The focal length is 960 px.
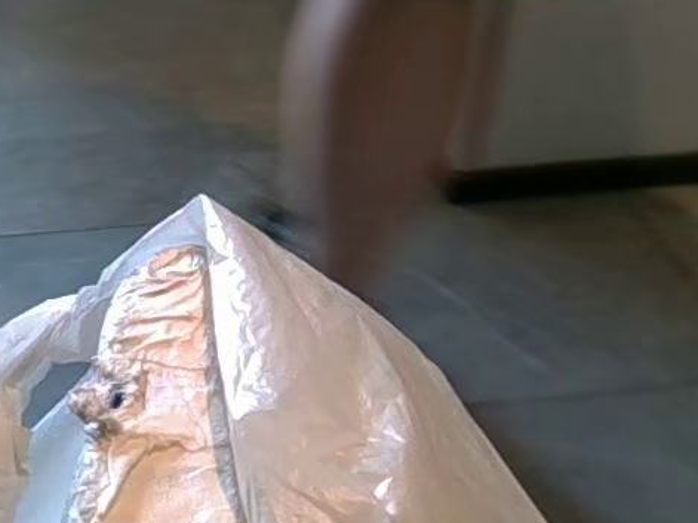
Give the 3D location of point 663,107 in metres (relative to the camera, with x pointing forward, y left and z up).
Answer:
(1.367, -0.388, 0.194)

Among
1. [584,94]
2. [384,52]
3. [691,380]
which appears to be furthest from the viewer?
[584,94]

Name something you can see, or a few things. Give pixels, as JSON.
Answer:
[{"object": "trash bag", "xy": [371, 449]}]

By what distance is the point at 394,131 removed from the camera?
740 mm

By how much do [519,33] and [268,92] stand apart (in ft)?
1.478

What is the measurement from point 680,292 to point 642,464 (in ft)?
0.967

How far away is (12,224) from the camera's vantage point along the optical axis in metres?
1.221

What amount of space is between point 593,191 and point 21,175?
0.784 meters

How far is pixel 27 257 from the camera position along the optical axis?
1.167m

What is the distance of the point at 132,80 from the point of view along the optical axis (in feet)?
5.148

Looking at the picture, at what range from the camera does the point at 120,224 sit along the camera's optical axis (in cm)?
123.8

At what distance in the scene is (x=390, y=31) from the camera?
2.263 feet

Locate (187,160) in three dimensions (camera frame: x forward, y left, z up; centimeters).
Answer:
(137.8, 23.7, 14.5)

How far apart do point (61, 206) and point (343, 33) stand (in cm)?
68.7

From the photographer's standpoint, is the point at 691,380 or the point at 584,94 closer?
the point at 691,380

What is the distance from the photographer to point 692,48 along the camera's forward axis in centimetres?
132.2

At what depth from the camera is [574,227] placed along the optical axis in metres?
1.323

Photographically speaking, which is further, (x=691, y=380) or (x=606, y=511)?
(x=691, y=380)
